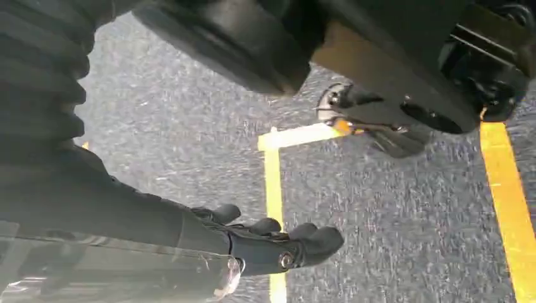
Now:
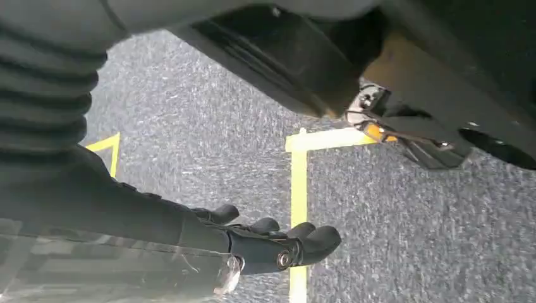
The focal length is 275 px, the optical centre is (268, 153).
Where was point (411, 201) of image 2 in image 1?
[376, 187]
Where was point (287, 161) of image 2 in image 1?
[261, 160]
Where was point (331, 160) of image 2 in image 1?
[301, 155]
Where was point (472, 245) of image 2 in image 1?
[431, 222]
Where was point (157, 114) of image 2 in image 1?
[127, 122]
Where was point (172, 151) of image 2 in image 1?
[145, 158]
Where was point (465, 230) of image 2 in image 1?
[425, 210]
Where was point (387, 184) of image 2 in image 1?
[354, 174]
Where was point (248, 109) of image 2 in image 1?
[220, 112]
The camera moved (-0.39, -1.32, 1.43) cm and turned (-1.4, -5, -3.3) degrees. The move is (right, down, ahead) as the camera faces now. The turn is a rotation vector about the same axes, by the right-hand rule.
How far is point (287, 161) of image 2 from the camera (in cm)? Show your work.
In image 1: (261, 160)
Lens distortion: small
Without the rotation = (261, 160) rotated by (1.4, 5, 3.3) degrees = (285, 154)
Shift in y = 154 - 161 = -7 px, too small to triangulate
Depth by eye ≈ 44.4 cm
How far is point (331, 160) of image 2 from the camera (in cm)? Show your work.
In image 1: (301, 155)
Lens distortion: small
Without the rotation = (301, 155) rotated by (1.4, 5, 3.3) degrees = (326, 151)
Shift in y = 151 - 160 = -9 px, too small to triangulate
Depth by eye ≈ 40.3 cm
